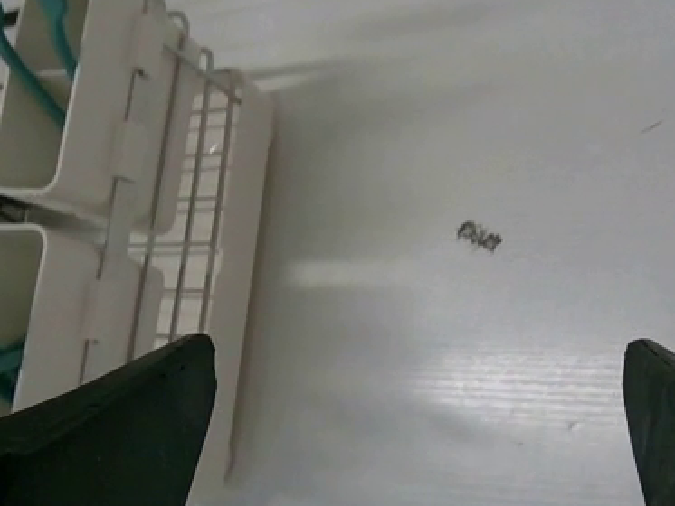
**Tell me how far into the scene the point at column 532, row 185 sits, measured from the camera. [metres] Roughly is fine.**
0.40 m

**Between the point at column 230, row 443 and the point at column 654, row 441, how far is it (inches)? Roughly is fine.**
16 in

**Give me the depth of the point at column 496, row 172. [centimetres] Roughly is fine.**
42 cm

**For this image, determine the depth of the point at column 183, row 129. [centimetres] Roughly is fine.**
43 cm

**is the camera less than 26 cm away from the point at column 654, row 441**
yep

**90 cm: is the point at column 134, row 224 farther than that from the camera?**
nope

